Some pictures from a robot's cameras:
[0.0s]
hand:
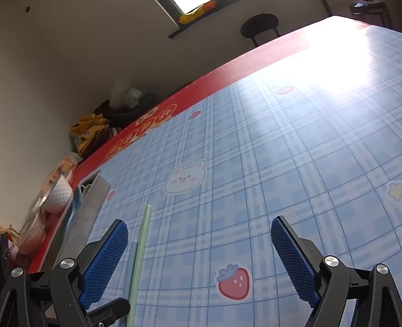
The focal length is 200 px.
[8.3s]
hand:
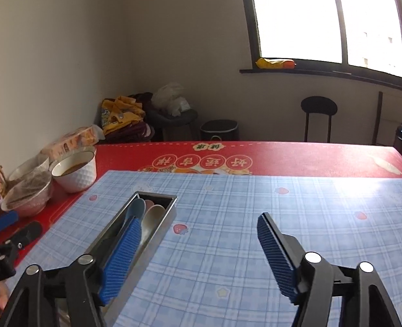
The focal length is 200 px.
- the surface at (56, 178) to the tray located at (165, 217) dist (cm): 35.5
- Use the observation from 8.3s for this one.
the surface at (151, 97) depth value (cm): 121.9
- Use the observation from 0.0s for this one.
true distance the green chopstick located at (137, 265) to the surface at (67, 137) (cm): 118.9
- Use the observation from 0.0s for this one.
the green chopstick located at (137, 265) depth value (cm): 18.1
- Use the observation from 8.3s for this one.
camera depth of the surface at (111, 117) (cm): 95.6
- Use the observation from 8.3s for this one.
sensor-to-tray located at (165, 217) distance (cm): 32.1
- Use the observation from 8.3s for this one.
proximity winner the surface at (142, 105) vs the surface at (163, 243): surface at (163, 243)
